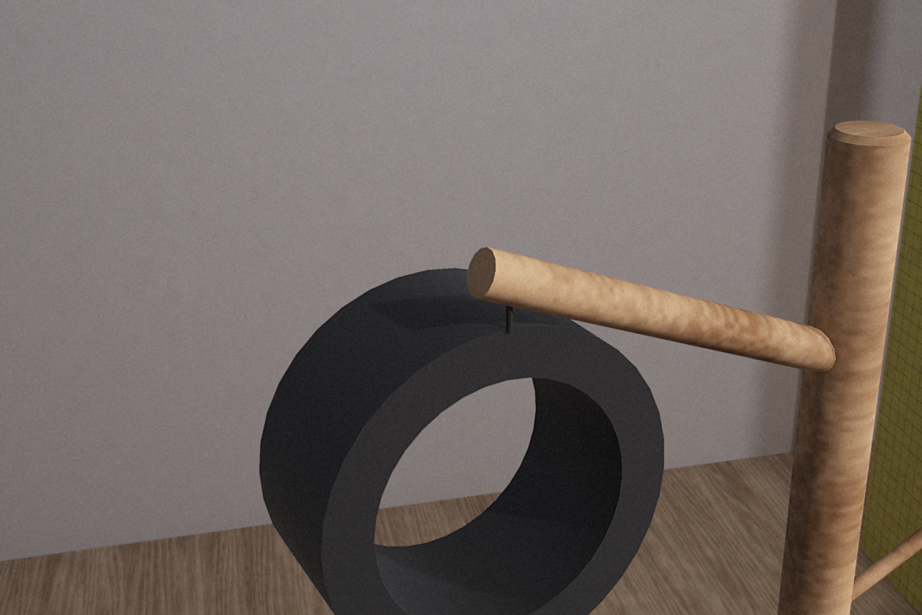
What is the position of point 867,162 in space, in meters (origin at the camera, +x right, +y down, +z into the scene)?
(0.111, -0.040, 0.338)

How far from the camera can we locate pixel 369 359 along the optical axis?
0.319m

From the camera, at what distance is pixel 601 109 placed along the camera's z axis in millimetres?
2562

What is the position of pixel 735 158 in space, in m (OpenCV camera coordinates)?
(0.593, -0.323, 2.677)

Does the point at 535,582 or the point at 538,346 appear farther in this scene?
the point at 535,582

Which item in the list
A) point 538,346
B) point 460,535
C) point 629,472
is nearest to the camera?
point 538,346

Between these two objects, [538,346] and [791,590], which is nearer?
[538,346]

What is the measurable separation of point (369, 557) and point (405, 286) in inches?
2.95

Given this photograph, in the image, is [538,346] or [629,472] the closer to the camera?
[538,346]

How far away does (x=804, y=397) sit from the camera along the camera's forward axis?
0.375m

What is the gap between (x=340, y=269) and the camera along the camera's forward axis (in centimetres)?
255.4

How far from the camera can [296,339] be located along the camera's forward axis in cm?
258.8

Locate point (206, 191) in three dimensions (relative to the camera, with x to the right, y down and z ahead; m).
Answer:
(-0.499, -0.227, 2.428)

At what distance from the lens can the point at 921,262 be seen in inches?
90.09

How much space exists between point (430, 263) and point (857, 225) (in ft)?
7.416

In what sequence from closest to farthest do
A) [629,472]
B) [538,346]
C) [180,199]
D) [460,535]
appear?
1. [538,346]
2. [629,472]
3. [460,535]
4. [180,199]

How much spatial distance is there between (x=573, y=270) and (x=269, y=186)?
7.186ft

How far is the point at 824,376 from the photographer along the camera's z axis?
0.365 meters

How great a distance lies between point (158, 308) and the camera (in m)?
2.492

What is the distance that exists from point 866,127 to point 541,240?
90.35 inches

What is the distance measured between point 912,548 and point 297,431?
21.9 cm

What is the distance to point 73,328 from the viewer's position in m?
2.465

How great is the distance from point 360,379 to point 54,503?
2455 millimetres
